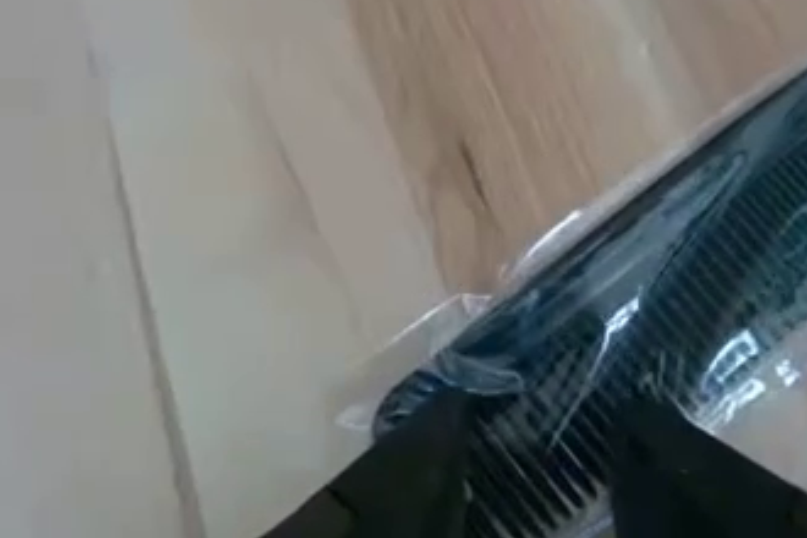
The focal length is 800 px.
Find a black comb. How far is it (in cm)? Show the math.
Position in the image: (649, 319)
Endpoints: (672, 170), (799, 325)
Apparent span = √((799 − 672)² + (325 − 170)²) = 200 px
Physical span ≈ 2.7 cm
Depth = focal length × physical span ÷ apparent span = 800 × 2.7 ÷ 200 = 10.8 cm
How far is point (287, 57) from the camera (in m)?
0.124
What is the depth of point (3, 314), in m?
0.115
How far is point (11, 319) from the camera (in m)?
0.115
